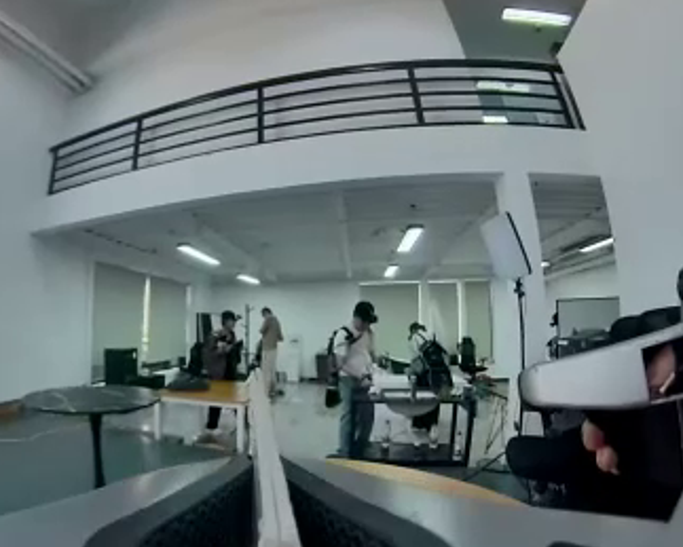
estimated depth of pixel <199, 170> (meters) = 2.7
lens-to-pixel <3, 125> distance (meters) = 2.3
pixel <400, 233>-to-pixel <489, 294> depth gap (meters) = 1.5
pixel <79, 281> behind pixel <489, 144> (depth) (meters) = 1.0
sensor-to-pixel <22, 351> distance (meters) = 2.5
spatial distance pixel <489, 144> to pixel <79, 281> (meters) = 5.1
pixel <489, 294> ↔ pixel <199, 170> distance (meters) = 5.3
